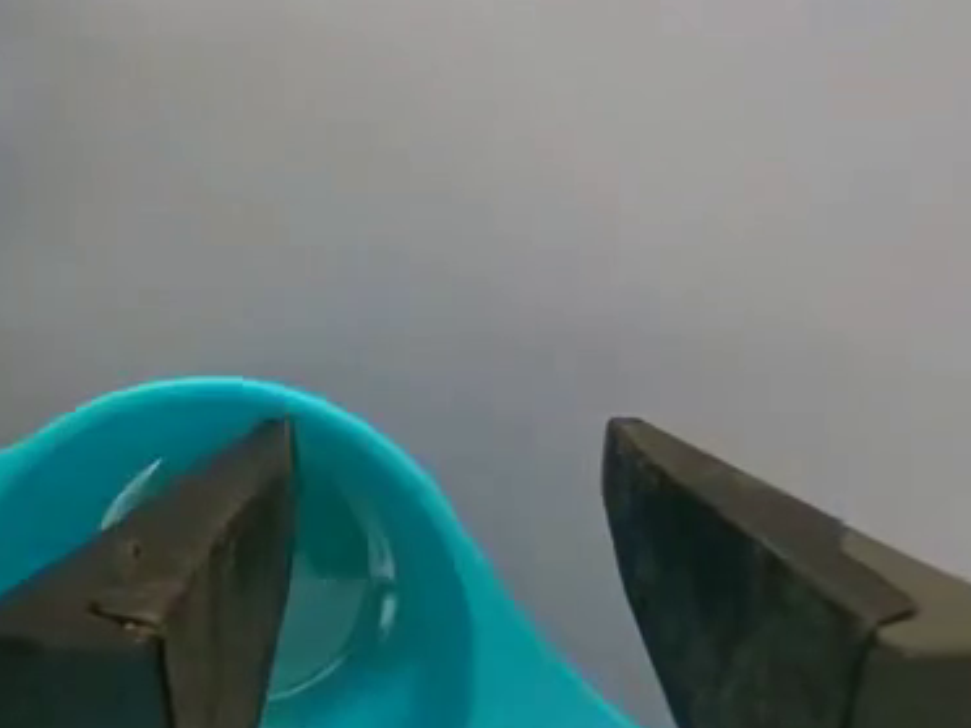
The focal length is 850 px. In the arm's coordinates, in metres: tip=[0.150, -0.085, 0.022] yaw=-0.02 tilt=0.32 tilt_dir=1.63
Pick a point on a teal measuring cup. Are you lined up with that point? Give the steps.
Teal measuring cup: pixel (364, 671)
Where the gripper would land: (439, 405)
Gap right in the picture: about -0.013 m
Gap up in the picture: about -0.041 m
Picture right, in the arm's axes = (cos(yaw), sin(yaw)) = (cos(-0.02), sin(-0.02)) = (1.000, -0.020)
Picture up, in the arm's axes = (-sin(yaw), cos(yaw)) = (0.020, 1.000)
Move = gap right * picture right + gap up * picture up = -0.013 * (1.000, -0.020) + (-0.041) * (0.020, 1.000) = (-0.014, -0.041) m
New position = tip + move = (0.150, -0.085) + (-0.014, -0.041) = (0.136, -0.126) m
Distance to move = sqrt((-0.014)^2 + (-0.041)^2) = 0.043 m
Lined up (within 0.02 m)? 0.043 >= 0.02, so no
